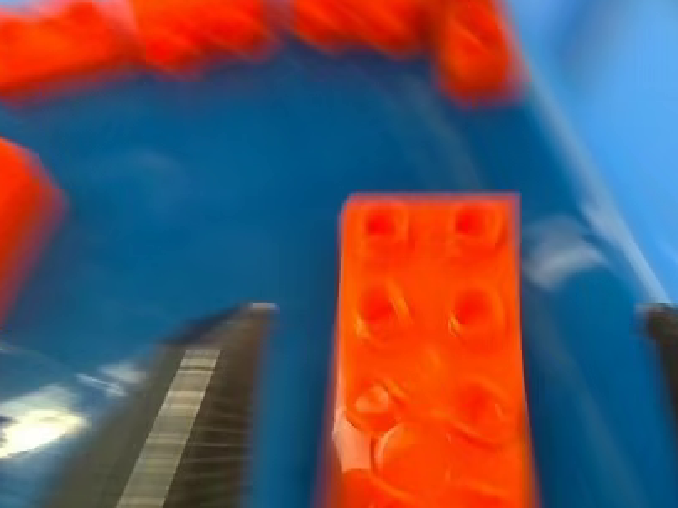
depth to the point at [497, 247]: 12 centimetres
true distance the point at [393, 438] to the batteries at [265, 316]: not in the image
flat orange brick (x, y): [432, 381]
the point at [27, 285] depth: 14 centimetres
